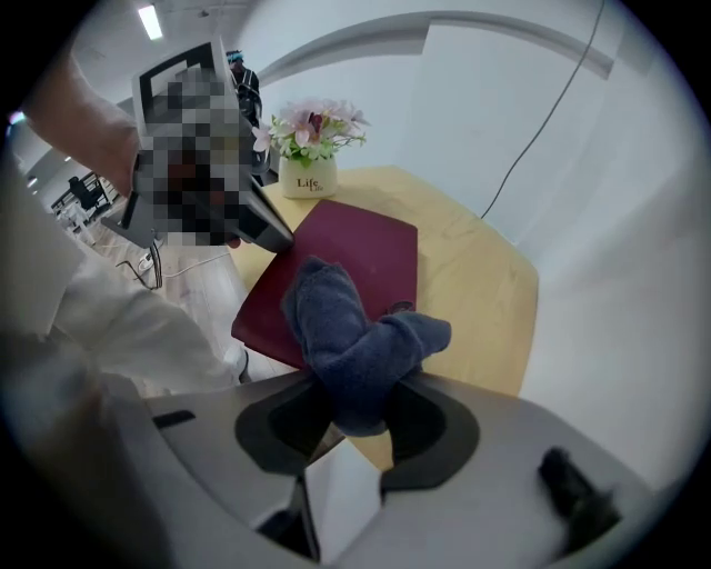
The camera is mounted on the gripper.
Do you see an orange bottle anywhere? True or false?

false

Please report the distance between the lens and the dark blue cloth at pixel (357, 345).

It's 8.6 cm away.

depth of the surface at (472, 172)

That's 49.9 cm.

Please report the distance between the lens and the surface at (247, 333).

Around 12.1 cm.

